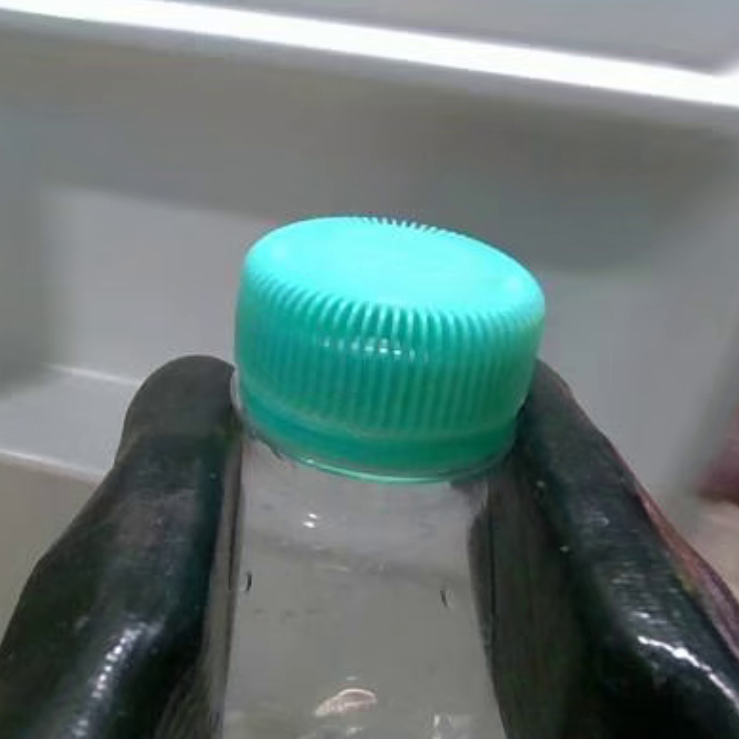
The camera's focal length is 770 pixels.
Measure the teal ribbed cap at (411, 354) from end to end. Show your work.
Actual size: about 2.9 cm
Endpoints: (236, 325), (532, 375)
Size in pixels = sqrt((532 - 236)^2 + (375 - 325)^2) = 300 px
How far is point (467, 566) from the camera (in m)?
0.084
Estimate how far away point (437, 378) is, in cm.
6.8
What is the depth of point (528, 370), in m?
0.076
